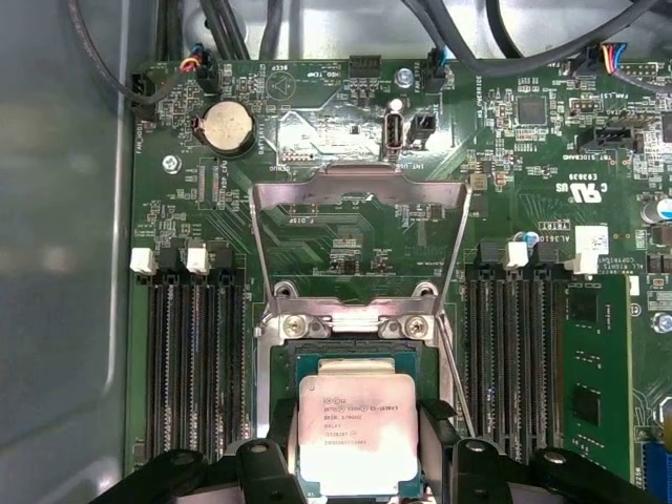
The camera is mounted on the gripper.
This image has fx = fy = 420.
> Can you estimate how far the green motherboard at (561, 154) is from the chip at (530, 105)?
0.024m
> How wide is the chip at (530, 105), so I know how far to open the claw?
0.011m
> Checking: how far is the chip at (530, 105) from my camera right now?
0.168m
